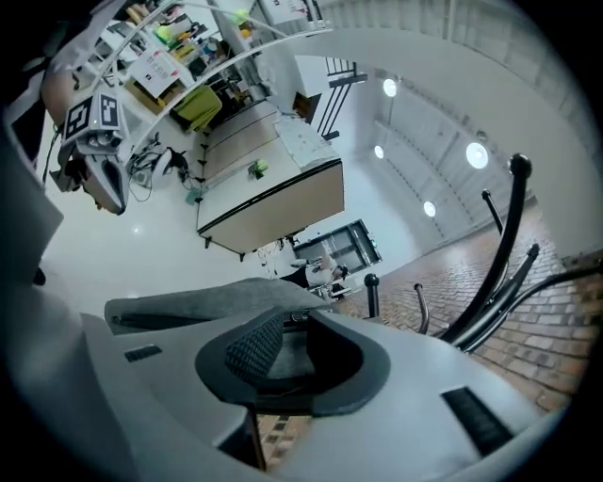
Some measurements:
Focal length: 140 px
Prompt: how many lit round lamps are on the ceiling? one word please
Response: four

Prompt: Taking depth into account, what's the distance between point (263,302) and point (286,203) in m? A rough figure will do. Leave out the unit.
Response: 1.5

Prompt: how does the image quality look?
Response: it's a strongly distorted fisheye view with dark corners and a bit of softness.

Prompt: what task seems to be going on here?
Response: it's not clear, but the gripper seems to be held near a coat rack with dark hooks in a workshop or office.

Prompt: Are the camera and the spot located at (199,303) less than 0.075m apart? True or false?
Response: false

